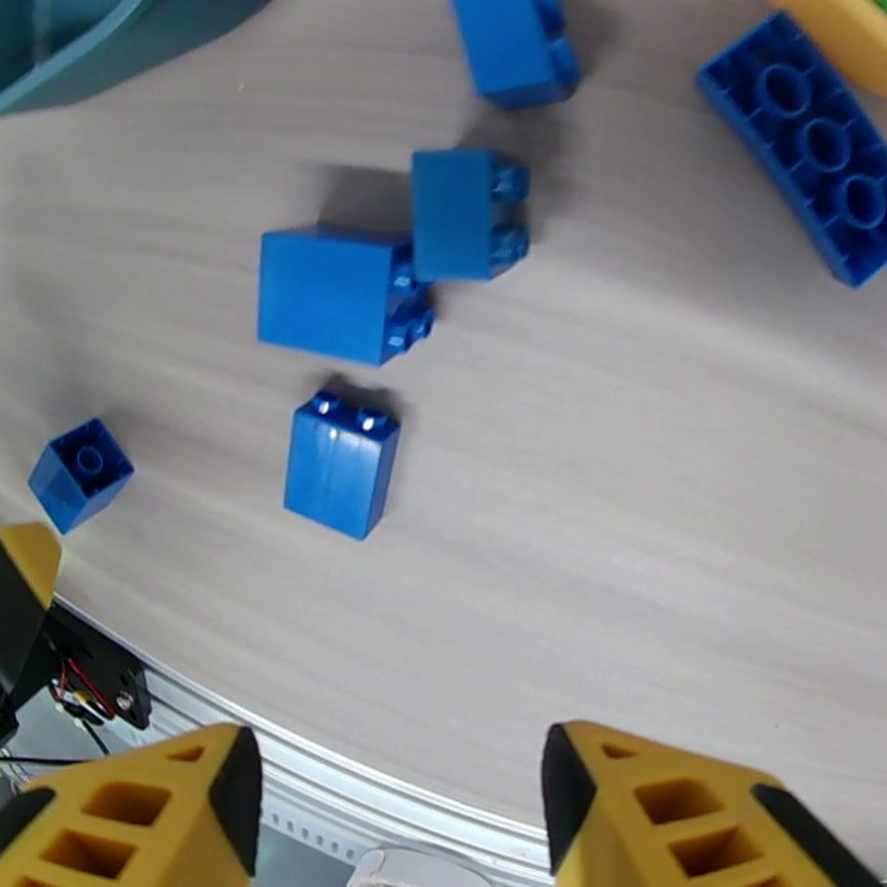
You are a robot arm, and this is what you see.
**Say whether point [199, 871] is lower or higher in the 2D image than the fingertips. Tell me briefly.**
In the 2D image, point [199, 871] appears lower than the fingertips.

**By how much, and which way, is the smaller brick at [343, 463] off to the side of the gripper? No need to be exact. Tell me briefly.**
Around 1 inch left.

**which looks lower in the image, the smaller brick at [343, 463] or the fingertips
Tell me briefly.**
The fingertips are lower in the image.

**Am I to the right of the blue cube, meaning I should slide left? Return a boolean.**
True

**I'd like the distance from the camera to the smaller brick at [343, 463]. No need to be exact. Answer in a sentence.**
It's about 8 inches away.

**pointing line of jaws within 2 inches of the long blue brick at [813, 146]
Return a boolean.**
False

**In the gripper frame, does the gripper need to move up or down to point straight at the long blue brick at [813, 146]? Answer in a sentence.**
You'd move up.

